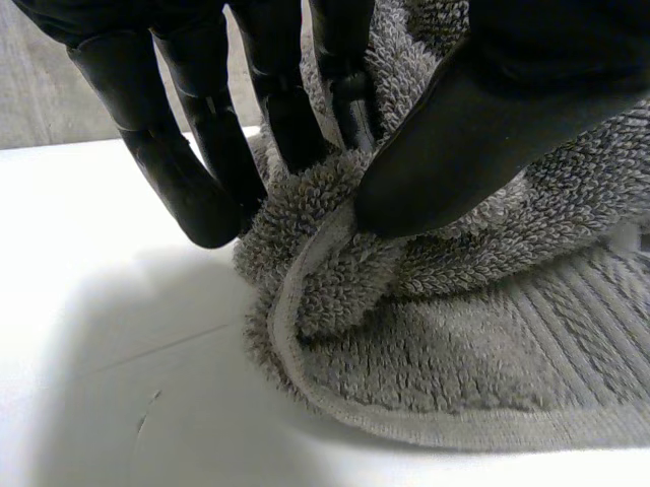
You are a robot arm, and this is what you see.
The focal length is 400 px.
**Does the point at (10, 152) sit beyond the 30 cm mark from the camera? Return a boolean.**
true

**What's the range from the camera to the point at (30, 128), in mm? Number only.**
509

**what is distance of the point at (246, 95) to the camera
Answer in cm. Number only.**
65.3

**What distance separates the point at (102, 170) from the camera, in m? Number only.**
0.443

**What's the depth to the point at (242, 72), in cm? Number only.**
63.7

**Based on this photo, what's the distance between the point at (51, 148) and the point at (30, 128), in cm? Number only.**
4.3

